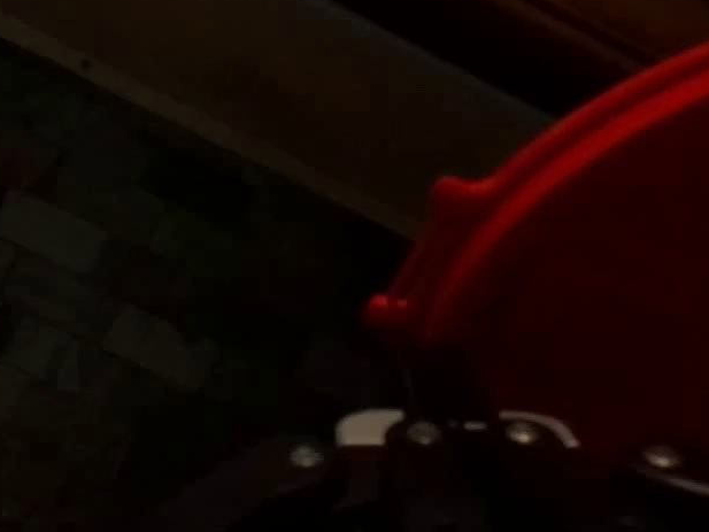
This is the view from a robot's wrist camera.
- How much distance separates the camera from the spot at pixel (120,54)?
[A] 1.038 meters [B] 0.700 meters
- [B] 0.700 meters
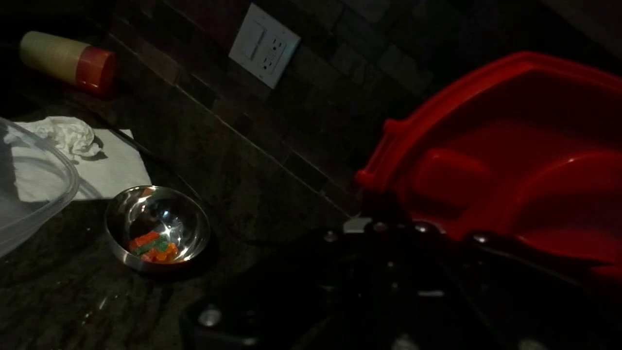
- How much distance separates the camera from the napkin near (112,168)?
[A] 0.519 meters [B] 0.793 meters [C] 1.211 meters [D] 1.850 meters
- [A] 0.519 meters
